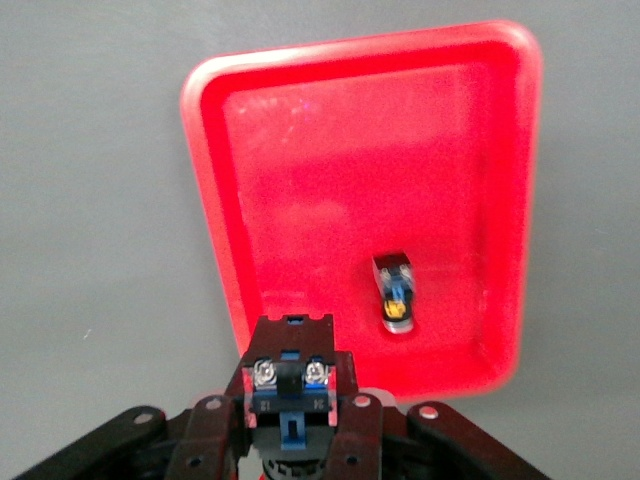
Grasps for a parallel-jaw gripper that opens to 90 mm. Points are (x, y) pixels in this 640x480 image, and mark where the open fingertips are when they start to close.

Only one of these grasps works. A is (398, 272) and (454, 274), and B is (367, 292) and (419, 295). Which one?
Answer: B

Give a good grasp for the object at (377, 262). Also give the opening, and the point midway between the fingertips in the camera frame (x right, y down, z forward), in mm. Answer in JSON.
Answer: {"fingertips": [[365, 293], [421, 284]], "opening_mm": 53, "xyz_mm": [66, 42, 365]}

